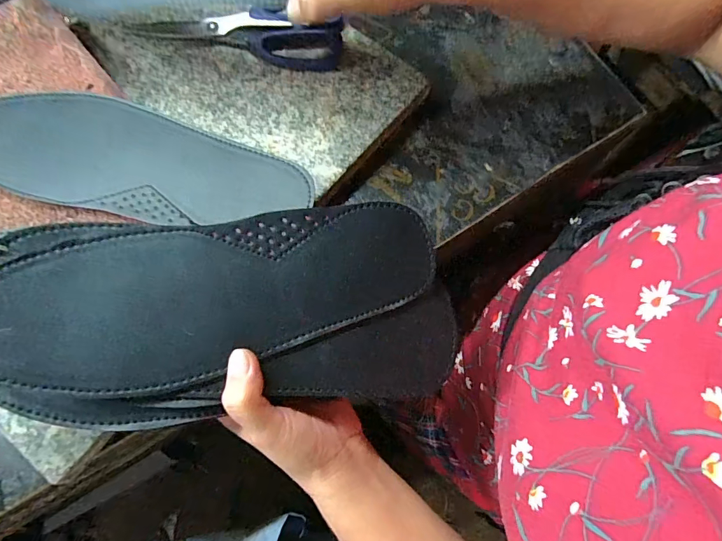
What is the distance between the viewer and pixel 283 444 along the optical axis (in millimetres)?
234

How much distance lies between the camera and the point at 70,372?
0.698ft

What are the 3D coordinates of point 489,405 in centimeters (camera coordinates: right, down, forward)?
(11.6, 12.3, 36.0)

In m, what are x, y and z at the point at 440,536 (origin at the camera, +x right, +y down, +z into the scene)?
(0.055, 0.184, 0.272)

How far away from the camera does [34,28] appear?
343 millimetres

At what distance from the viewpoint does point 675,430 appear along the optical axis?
16.1 centimetres

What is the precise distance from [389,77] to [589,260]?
22.0 cm

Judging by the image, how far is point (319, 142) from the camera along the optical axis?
338mm

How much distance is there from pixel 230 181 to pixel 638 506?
0.985 feet

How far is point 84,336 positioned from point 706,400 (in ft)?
0.97

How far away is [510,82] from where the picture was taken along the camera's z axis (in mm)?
381

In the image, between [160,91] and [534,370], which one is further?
[160,91]

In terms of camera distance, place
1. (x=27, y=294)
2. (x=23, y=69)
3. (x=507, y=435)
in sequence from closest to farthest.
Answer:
(x=27, y=294), (x=507, y=435), (x=23, y=69)

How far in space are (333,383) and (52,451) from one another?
7.40 inches

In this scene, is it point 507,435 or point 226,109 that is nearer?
point 507,435

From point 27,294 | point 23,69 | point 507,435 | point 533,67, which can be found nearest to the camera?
point 27,294

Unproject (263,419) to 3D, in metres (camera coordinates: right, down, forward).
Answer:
(-0.054, 0.084, 0.225)

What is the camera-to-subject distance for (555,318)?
0.28 m

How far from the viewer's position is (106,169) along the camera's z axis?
29.8cm

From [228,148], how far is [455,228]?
185 millimetres

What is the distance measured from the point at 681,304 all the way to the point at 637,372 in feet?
0.14

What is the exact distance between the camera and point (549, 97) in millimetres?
377

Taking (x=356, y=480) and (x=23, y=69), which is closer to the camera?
(x=356, y=480)
